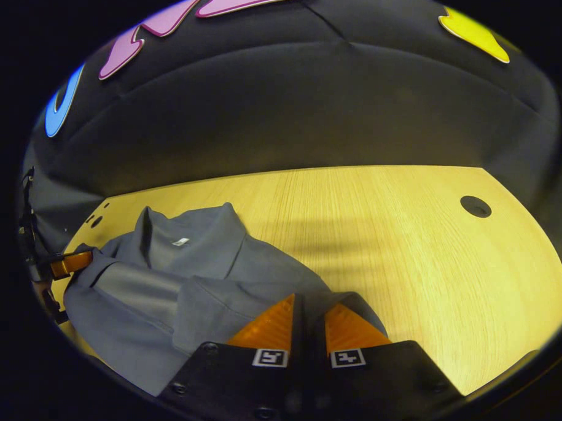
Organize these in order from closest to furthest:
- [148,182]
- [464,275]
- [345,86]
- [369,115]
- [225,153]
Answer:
[464,275] → [345,86] → [369,115] → [225,153] → [148,182]

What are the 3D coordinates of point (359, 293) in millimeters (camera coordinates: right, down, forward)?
(65, 81, 146)

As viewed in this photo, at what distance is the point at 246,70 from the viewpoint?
0.185m

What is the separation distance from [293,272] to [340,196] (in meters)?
0.143

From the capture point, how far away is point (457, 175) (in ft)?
0.808

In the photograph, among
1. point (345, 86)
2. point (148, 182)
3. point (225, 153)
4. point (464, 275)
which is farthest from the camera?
point (148, 182)

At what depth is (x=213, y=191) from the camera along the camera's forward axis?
0.332m

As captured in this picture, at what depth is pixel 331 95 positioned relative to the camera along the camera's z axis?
21.1 centimetres

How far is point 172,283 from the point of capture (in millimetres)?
169

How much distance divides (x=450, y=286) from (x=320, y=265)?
0.133 meters

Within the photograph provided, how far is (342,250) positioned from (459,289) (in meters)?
0.131

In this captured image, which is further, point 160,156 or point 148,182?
point 148,182

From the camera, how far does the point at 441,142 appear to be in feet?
0.772

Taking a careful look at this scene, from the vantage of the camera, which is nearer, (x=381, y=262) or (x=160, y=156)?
(x=381, y=262)

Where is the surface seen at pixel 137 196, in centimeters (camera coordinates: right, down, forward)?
(-36.9, -4.2, 40.7)

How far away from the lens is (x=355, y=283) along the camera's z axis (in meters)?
0.155

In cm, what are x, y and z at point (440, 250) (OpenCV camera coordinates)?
(16.5, 4.7, 15.3)

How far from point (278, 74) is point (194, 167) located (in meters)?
0.241

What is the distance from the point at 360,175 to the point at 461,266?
213mm

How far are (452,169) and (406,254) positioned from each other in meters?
0.265

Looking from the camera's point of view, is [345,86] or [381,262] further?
[345,86]

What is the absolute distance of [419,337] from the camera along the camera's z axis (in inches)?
3.67

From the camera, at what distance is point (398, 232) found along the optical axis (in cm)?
18.8
